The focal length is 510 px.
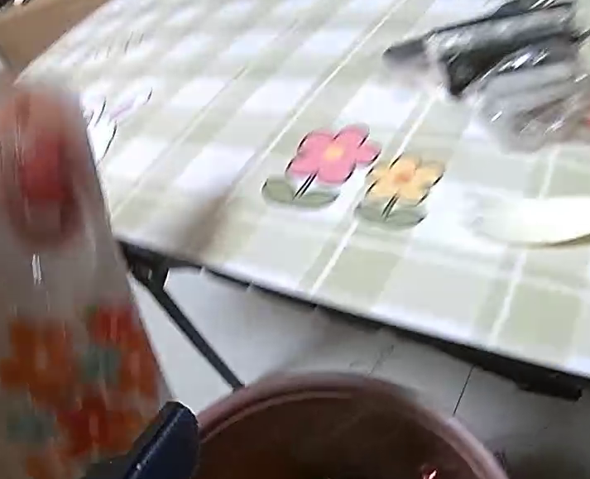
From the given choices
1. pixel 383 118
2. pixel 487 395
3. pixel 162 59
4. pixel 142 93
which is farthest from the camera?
pixel 487 395

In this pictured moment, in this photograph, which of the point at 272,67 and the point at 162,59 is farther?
the point at 162,59

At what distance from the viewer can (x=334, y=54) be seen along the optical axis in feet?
0.98

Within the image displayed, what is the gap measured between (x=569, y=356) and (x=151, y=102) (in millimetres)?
302

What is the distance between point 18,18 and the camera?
1279 mm

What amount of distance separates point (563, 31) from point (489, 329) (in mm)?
125

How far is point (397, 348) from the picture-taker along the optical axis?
0.70 meters

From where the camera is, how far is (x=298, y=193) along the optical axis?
222 millimetres

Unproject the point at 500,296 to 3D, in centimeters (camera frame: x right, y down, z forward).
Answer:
(6.7, 1.9, 15.6)

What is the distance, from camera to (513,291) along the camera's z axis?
15.6 cm

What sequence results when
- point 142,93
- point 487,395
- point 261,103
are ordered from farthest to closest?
point 487,395, point 142,93, point 261,103

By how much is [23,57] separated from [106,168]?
58.93 inches

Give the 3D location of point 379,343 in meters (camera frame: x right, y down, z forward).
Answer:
(0.120, 0.150, 0.717)

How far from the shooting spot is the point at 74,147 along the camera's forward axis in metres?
0.18

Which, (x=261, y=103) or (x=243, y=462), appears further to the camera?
(x=243, y=462)

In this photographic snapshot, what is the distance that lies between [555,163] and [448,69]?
59 mm

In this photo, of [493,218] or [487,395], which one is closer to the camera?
[493,218]

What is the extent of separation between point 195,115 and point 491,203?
189 millimetres

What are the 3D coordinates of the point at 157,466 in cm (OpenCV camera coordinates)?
(-2.9, 4.4, 9.3)

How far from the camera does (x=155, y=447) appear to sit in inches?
3.70

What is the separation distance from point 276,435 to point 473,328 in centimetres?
26.1

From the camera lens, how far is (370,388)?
32.1 cm

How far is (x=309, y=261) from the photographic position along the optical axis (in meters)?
0.19
